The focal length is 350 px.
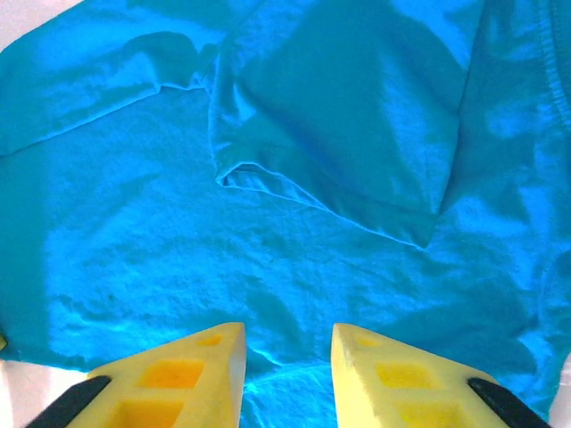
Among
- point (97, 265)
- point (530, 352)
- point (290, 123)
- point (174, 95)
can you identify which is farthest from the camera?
point (97, 265)

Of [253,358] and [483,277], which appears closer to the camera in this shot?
[483,277]

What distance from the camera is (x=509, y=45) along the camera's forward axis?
174 mm

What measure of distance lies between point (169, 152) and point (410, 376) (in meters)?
0.258

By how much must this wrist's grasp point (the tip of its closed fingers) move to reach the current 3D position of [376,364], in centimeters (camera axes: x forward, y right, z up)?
(-2.4, 1.7, 0.3)

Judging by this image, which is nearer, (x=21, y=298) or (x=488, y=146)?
(x=488, y=146)

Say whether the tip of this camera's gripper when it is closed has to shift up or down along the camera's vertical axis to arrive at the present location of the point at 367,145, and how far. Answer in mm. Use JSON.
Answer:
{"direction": "up", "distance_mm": 75}

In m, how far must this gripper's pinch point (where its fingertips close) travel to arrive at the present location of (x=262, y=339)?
0.177

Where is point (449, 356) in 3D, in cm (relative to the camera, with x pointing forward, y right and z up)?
(20.1, 9.5, -8.2)

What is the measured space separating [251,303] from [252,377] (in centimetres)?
5.9

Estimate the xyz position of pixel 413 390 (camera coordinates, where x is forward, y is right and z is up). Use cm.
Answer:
(6.1, 2.3, -3.1)

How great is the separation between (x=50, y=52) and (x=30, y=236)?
199 mm

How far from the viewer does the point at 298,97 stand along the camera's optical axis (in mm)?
227

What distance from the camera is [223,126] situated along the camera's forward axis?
0.833ft

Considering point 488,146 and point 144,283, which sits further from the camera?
point 144,283

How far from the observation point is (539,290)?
0.586ft

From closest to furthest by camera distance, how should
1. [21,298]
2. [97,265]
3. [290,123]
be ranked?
[290,123]
[97,265]
[21,298]

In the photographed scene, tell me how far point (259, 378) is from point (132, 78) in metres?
0.265

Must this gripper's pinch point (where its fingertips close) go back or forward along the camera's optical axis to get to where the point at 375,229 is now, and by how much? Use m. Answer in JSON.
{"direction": "forward", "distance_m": 0.113}

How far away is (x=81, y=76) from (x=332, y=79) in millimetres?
245

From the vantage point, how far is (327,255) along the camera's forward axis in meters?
0.233

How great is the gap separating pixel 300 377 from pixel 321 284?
7.3 cm

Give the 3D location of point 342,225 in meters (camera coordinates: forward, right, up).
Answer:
(0.226, 0.038, -0.007)

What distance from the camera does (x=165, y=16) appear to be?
268mm

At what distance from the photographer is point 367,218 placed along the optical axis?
8.25 inches

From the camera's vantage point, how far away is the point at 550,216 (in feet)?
0.570

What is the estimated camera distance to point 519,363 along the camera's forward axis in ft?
0.606
